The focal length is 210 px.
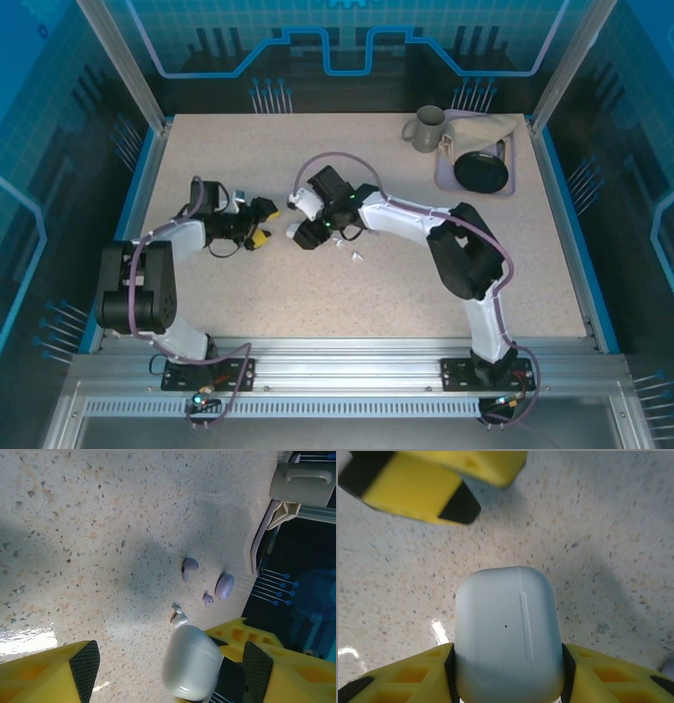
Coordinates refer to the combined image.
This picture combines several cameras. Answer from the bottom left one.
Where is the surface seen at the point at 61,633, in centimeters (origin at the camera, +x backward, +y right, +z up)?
(-12.8, -6.7, -3.6)

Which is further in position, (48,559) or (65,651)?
(48,559)

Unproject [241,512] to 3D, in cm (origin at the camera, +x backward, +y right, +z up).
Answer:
(-34.5, 12.5, 10.9)

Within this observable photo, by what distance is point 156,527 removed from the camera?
17.1 centimetres

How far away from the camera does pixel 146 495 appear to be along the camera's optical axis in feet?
0.487

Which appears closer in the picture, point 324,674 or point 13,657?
point 324,674

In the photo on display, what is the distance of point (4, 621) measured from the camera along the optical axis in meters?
0.099

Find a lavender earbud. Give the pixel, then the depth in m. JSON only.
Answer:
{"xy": [189, 567], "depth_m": 0.229}

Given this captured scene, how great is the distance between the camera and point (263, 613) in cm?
79.2

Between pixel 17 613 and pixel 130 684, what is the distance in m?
0.165

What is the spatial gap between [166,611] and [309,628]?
70.8 centimetres

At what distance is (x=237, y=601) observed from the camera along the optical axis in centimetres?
60.2

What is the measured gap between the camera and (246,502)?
34.9cm

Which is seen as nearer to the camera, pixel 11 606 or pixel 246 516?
pixel 11 606

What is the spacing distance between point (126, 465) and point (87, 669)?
11.5 cm

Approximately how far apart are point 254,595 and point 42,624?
2.692 ft

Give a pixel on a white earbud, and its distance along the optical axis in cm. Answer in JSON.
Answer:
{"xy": [178, 617], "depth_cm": 25.6}

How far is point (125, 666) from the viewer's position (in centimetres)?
20.5

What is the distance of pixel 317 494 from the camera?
0.408 metres
